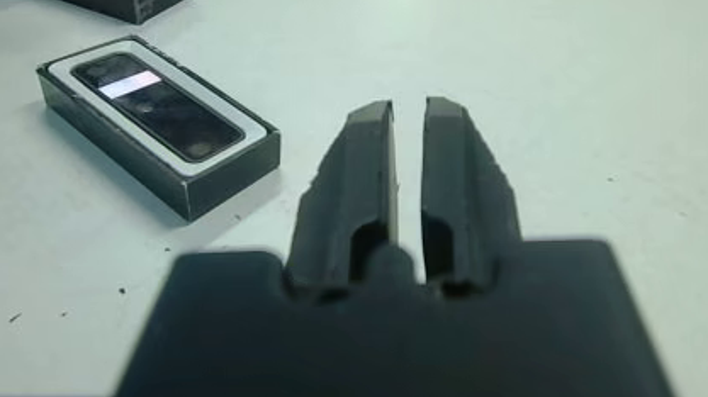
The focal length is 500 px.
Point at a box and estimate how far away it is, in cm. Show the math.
Location: (104, 107)
Edge pixels: (120, 163), (194, 73)
Size in pixels = sqrt((194 - 120)^2 + (163 - 73)^2) = 117 px
True size: about 5.3 cm
Depth = focal length * true size / size in pixels = 500 * 5.3 / 117 = 22.6 cm
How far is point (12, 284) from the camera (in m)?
0.17
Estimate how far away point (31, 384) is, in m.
0.15
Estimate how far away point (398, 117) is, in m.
0.28
